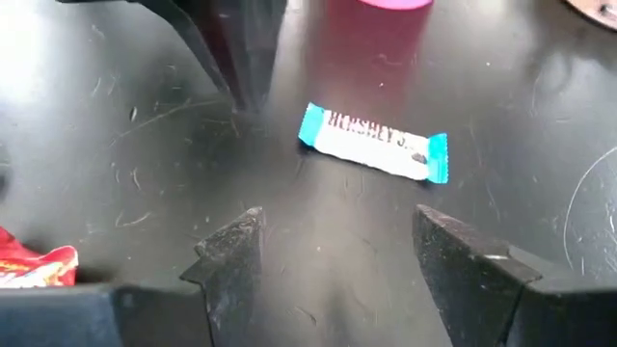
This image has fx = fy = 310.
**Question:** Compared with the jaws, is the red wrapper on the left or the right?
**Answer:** Left for the red wrapper.

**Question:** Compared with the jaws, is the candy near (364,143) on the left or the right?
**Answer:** Right for the candy near (364,143).

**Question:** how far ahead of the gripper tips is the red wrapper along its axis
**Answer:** Approx. 1.3 cm.

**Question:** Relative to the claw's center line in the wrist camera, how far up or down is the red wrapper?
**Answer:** Estimate: 3.0 cm down.

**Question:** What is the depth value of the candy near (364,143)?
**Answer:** I'd estimate 20.5 cm.

